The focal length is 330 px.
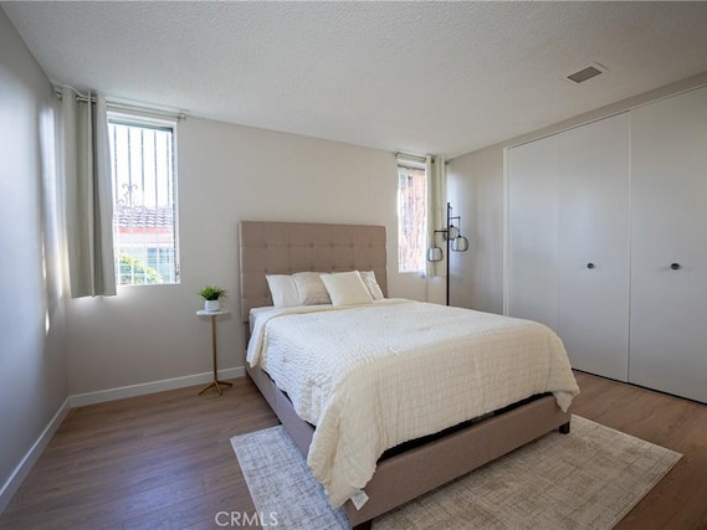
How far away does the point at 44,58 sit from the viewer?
2.17 m

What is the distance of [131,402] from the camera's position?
2.72 meters

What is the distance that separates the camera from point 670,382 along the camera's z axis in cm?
268

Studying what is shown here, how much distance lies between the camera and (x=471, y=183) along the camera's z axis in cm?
430

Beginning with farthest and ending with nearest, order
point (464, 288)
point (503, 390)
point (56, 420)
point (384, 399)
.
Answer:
1. point (464, 288)
2. point (56, 420)
3. point (503, 390)
4. point (384, 399)

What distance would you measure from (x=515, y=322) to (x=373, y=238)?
2.04 m

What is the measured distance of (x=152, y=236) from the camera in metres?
2.95

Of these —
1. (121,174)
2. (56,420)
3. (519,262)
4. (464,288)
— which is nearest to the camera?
(56,420)

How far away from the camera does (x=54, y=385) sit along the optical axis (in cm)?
231

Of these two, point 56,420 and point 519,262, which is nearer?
point 56,420

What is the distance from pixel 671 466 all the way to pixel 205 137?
4.08m

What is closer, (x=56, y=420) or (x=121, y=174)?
(x=56, y=420)

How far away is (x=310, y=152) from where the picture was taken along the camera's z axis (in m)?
3.60

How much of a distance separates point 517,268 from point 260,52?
330cm

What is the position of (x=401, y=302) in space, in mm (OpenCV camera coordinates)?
(467, 360, 3198)

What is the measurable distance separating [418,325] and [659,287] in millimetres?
2166

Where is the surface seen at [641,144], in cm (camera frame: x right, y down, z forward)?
(241, -101, 277)

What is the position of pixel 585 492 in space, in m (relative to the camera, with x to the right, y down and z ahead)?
(1.15, 1.12, 1.63)

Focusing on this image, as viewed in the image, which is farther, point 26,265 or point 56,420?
point 56,420

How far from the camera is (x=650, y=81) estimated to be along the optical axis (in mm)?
2534

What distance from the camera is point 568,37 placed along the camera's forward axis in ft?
6.54

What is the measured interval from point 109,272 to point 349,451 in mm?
2398

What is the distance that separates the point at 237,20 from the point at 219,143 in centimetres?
149
